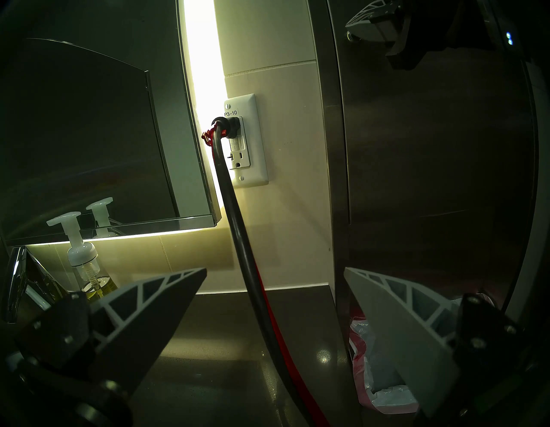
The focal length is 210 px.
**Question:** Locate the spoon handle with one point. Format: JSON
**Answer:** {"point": null}

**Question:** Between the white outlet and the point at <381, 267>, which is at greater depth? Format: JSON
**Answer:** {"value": "point at <381, 267>"}

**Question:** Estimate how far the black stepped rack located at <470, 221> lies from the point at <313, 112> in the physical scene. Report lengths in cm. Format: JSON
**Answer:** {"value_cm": null}

